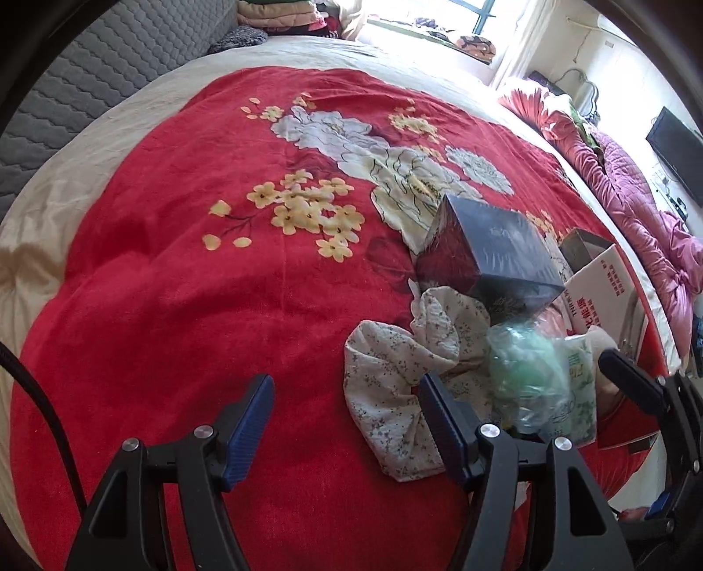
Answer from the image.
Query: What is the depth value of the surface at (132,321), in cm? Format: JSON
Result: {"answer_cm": 11.5}
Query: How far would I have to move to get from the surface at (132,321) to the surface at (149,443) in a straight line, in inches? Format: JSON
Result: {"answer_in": 2.6}
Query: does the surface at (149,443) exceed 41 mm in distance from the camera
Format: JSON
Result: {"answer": true}
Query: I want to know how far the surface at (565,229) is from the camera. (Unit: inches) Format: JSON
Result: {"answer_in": 12.2}
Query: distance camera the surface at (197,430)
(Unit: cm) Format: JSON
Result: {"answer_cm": 7.3}
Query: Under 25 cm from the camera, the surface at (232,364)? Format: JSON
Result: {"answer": true}
